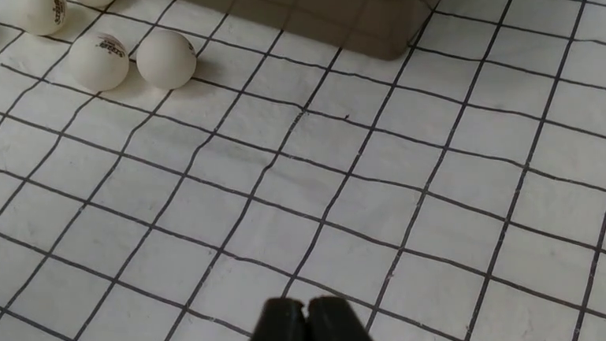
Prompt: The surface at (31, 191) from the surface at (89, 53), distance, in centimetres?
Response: About 10.2 cm.

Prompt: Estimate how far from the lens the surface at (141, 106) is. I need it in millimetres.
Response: About 500 mm.

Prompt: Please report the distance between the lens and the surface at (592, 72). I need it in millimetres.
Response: About 478 mm.

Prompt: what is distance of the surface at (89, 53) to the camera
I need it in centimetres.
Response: About 48.7 cm.

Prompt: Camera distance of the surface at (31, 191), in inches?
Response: About 18.2 in.

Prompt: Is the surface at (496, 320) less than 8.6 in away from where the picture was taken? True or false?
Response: False.

